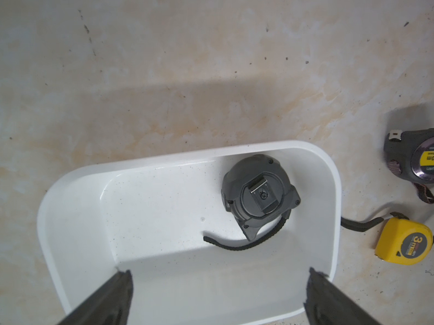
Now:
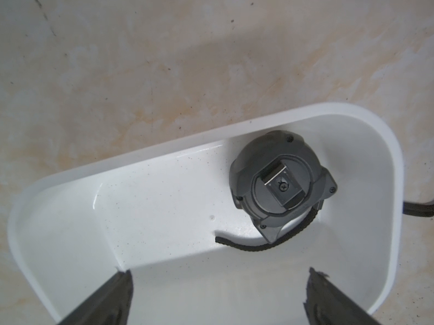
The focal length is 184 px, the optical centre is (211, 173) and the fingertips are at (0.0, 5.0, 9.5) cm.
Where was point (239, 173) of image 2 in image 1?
[232, 182]
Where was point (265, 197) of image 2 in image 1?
[250, 203]
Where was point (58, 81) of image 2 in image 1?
[89, 90]
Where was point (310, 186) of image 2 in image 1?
[282, 198]
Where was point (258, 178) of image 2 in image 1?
[246, 187]
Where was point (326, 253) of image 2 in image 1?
[291, 256]
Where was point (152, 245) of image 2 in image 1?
[146, 240]
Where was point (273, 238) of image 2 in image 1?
[252, 238]
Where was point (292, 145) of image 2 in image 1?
[272, 166]
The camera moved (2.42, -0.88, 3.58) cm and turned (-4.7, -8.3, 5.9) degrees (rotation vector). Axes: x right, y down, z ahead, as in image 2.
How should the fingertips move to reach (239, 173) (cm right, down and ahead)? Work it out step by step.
In image 1: (232, 182)
Lens distortion: small
Corrected for the turn = (232, 182) rotated by (4.7, 8.3, -5.9) degrees = (260, 163)
Disparity in x = 260 - 239 = 21 px
Pixels from centre = 260 - 211 = 49 px
Depth = (focal length * move right - pixels from centre * move ahead) / disparity = (184 * 2.42 - 49 * 3.58) / 21 = (445.28 - 175.42) / 21 = 269.86 / 21 = 12.9 cm
Right of the camera = (x - centre x) * depth / focal length = (239 - 211) * 12.9 / 184 = 2.0 cm
Down from the camera = (y - centre y) * depth / focal length = (173 - 173) * 12.9 / 184 = 0.0 cm
From the fingertips = (right, down, depth) - fingertips = (2.0, 0.0, 12.9) - (0.0, 5.0, 9.5) = (2.0, -5.0, 3.4) cm
Would closing now pinch that exact spot? no
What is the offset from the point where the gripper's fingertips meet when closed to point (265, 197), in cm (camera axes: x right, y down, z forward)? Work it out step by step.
In image 1: (250, 203)
Lens distortion: small, but non-square pixels can throw off triangulation
Depth by eye: about 13.2 cm
Right of the camera = (x - centre x) * depth / focal length = (265 - 211) * 13.2 / 184 = 3.9 cm
Down from the camera = (y - centre y) * depth / focal length = (197 - 173) * 13.2 / 184 = 1.7 cm
From the fingertips = (right, down, depth) - fingertips = (3.9, 1.7, 13.2) - (0.0, 5.0, 9.5) = (3.9, -3.3, 3.7) cm
Would closing now pinch that exact spot? no
